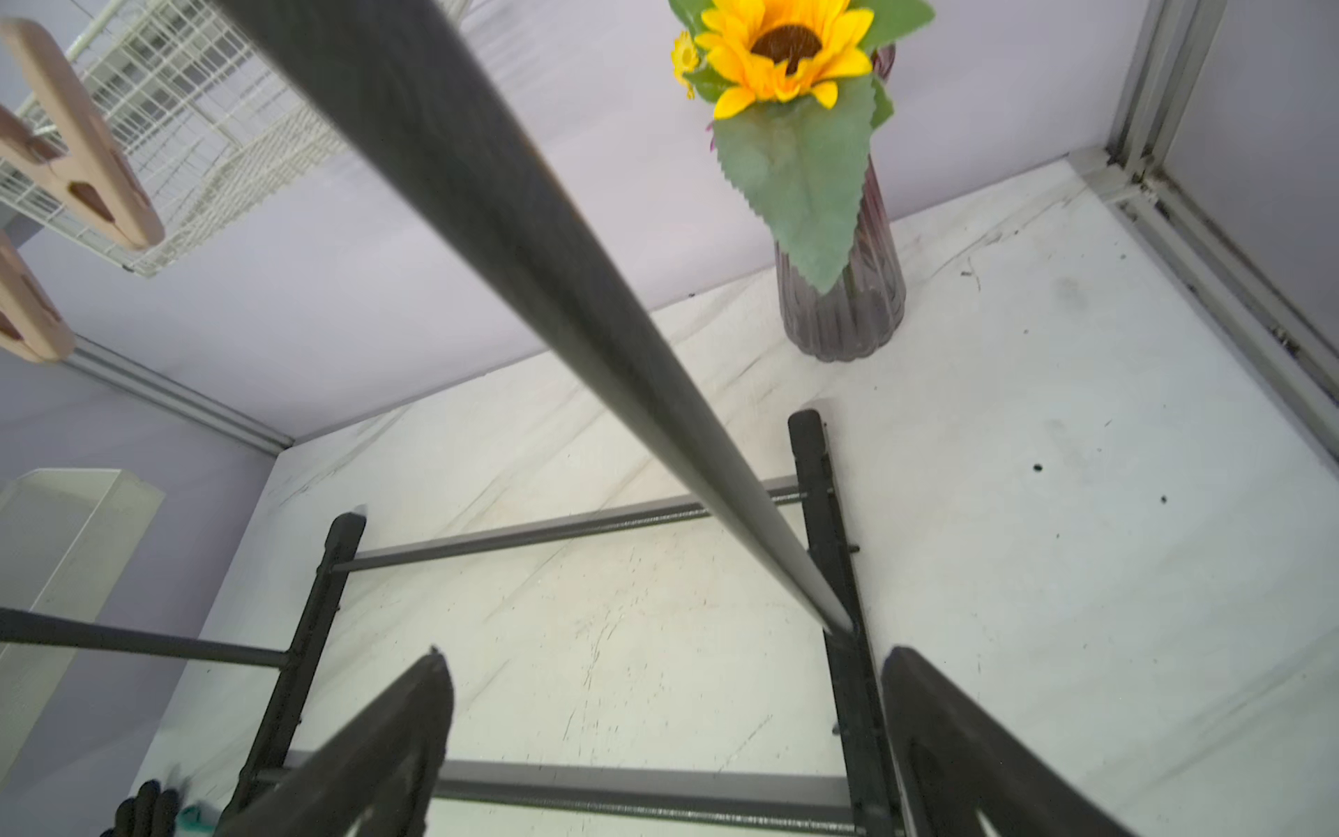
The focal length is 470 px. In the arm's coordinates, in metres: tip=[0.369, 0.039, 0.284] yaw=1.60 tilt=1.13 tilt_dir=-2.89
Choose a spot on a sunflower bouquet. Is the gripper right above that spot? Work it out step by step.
Sunflower bouquet: pixel (774, 59)
Going straight down, the gripper lands at: (842, 738)
Error right in the image ≈ 0.053 m (measured in the arm's xy plane; from this camera angle, the point appears left of the landing spot)
Error up in the image ≈ 0.244 m
Image right, in the arm's axes = (cos(yaw), sin(yaw)) = (cos(1.60), sin(1.60)) = (-0.029, 1.000)
Image up, in the arm's axes = (-sin(yaw), cos(yaw)) = (-1.000, -0.029)
Move = error right · image right + error up · image up = 0.053 · (-0.029, 1.000) + 0.244 · (-1.000, -0.029) = (-0.246, 0.046) m
Target = tip + move = (0.369, 0.039) + (-0.246, 0.046) = (0.123, 0.085) m
Length of the move = √((-0.246)² + 0.046²) = 0.250 m
Lined up (within 0.02 m)? 0.250 ≥ 0.02, so no
